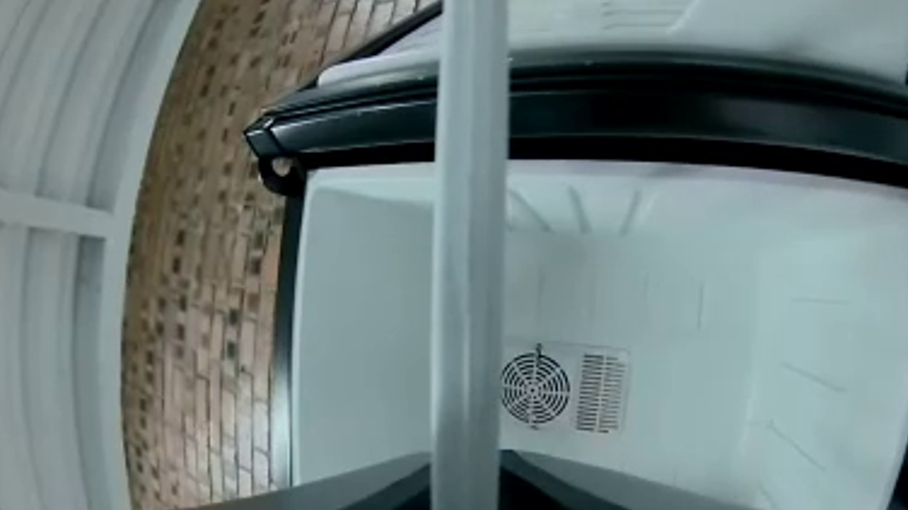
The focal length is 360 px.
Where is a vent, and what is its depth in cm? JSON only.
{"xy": [534, 383], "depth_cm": 40.6}
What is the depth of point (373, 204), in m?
0.295
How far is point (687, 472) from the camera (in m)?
0.342
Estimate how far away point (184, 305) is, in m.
0.846
